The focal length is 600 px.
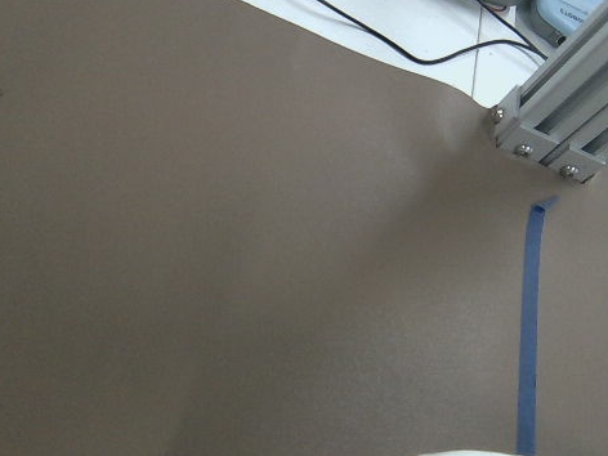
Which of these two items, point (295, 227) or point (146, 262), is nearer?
point (146, 262)

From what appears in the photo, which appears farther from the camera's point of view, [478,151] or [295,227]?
[478,151]

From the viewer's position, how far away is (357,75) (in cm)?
34.4

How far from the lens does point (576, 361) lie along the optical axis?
30.1 cm

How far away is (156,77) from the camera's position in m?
0.298

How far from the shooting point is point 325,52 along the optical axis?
0.345 m

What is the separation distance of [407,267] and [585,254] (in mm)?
119

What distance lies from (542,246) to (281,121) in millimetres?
161

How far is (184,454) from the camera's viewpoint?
225mm

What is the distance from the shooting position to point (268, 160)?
0.975ft

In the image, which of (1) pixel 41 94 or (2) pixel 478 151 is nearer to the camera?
(1) pixel 41 94

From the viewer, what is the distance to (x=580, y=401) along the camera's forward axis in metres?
0.291

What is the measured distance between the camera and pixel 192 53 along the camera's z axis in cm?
31.3

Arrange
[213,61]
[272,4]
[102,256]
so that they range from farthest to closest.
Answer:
[272,4], [213,61], [102,256]

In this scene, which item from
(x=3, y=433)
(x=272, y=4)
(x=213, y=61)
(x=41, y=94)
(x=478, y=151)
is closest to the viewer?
(x=3, y=433)

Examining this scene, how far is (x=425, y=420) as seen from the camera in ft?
0.856

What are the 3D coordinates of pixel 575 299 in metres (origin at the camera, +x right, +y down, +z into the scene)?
(0.148, 0.039, 0.320)

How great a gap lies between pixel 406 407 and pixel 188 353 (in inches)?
3.81

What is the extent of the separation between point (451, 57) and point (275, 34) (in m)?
0.265

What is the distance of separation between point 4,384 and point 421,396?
167mm

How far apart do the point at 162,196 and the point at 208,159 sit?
0.030m

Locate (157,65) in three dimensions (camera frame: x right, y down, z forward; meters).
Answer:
(-0.073, -0.081, 0.302)

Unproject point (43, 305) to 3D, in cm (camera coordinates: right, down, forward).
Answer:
(-9.9, 3.0, 23.4)
